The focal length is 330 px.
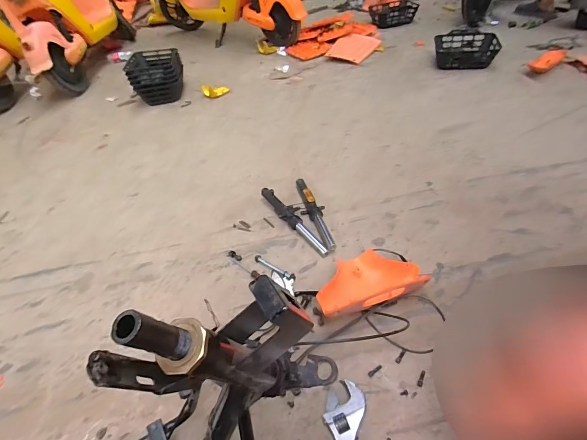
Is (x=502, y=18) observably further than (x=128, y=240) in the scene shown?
Yes

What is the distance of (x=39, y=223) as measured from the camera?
1.278 metres

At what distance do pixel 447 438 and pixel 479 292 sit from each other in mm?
381

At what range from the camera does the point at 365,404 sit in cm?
69.5

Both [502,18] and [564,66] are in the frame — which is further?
[502,18]

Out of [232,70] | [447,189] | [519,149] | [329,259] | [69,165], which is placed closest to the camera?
[329,259]

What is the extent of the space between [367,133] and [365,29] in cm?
118.9

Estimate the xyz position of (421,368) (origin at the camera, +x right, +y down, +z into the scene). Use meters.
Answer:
(0.293, 0.340, 0.760)

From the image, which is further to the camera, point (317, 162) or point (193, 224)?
point (317, 162)

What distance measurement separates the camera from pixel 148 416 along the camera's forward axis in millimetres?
765

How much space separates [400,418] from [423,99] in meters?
1.505

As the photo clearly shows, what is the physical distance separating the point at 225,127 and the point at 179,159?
0.908 ft

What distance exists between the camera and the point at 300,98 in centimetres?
179.0

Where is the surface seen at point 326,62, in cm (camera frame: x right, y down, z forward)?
(20.7, -98.7, 208.5)

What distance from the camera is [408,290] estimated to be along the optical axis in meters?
0.911

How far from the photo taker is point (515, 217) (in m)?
1.025

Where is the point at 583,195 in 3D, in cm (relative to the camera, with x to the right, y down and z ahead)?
(97.1, -8.1, 111.4)

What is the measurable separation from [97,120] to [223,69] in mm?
855

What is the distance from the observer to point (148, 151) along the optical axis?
1562 millimetres

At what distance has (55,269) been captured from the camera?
43.49 inches

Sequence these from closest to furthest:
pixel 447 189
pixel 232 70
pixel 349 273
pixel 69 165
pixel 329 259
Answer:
pixel 349 273
pixel 329 259
pixel 447 189
pixel 69 165
pixel 232 70

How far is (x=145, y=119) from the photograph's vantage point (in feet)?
5.973

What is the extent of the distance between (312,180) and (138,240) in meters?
0.669
